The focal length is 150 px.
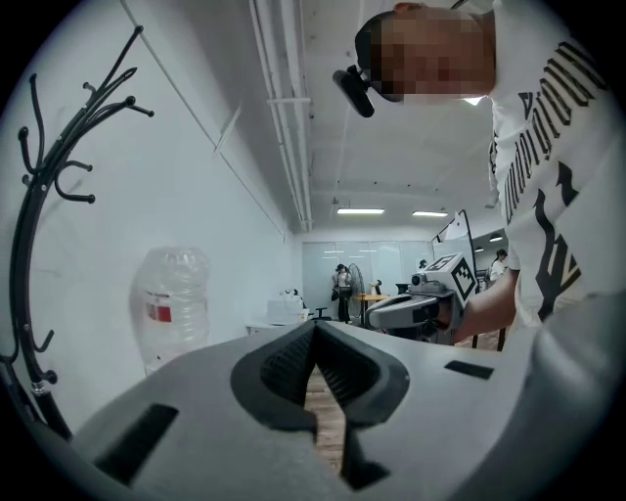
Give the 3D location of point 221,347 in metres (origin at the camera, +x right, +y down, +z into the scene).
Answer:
(-0.049, 0.052, 0.063)

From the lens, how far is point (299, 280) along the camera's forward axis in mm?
3772

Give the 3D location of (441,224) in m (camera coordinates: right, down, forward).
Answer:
(4.421, -0.914, 4.149)

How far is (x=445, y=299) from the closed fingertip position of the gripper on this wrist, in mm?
187

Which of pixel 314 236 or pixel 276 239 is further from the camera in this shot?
pixel 314 236

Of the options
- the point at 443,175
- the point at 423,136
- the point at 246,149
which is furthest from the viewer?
the point at 443,175

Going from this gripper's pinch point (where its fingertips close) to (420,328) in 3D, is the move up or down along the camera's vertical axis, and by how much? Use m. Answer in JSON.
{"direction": "down", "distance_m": 0.073}

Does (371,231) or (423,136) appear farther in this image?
(371,231)

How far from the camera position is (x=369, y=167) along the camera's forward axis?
2.855 metres

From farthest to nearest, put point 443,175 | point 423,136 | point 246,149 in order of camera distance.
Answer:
point 443,175 > point 423,136 > point 246,149

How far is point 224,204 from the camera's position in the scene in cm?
103.9

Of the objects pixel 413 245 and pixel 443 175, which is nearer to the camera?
pixel 443 175

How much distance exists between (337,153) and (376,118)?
94.8cm

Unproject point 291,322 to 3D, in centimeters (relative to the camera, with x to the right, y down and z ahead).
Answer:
(-21.2, 69.1, 133.3)

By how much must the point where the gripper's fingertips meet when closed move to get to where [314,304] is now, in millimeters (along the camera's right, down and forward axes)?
(4, 1335, 3551)

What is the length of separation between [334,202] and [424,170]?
2.321m

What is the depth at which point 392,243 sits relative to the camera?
13.308ft

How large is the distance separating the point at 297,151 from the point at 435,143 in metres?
2.695

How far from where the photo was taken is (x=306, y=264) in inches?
153.57

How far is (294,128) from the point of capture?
1.296m

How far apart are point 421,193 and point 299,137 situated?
3.705 metres

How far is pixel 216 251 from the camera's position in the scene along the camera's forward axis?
0.971 metres

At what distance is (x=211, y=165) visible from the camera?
2.710ft

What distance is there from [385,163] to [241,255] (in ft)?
10.576

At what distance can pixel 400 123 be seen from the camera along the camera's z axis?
178.3 centimetres

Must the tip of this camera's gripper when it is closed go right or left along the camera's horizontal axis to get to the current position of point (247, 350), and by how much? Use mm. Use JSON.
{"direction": "left", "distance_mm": 42}

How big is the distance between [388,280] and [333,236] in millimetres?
2001
